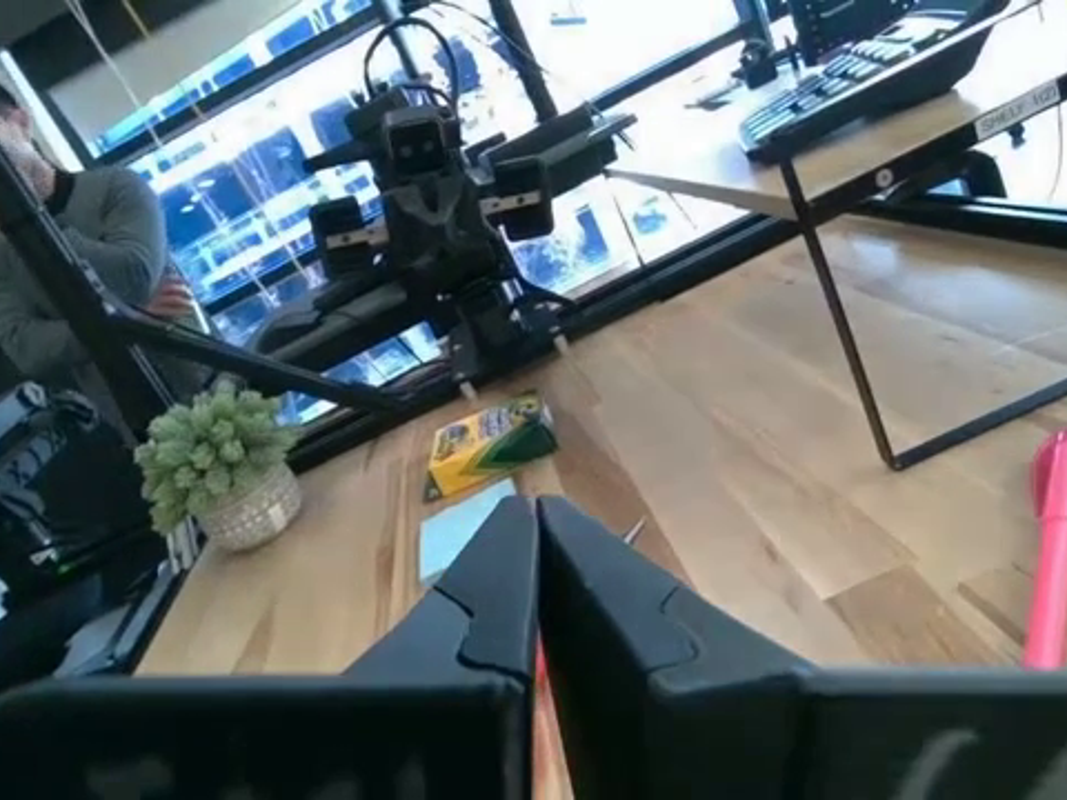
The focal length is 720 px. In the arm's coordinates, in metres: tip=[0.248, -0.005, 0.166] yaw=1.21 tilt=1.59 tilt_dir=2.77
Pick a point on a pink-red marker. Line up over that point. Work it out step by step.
Pink-red marker: pixel (1061, 465)
Spot straight below the gripper: below the picture
Gap right in the picture ≈ 0.185 m
Gap up in the picture ≈ 0.184 m
Picture right, in the arm's axes = (cos(yaw), sin(yaw)) = (cos(1.21), sin(1.21)) = (0.353, 0.936)
Picture up, in the arm's axes = (-sin(yaw), cos(yaw)) = (-0.936, 0.353)
Move = gap right × picture right + gap up × picture up = 0.185 × (0.353, 0.936) + 0.184 × (-0.936, 0.353) = (-0.107, 0.238) m
Target = tip + move = (0.248, -0.005) + (-0.107, 0.238) = (0.141, 0.233) m
Distance to move = √((-0.107)² + 0.238²) = 0.261 m
Lined up before moving (within 0.02 m)? 0.261 ≥ 0.02, so no
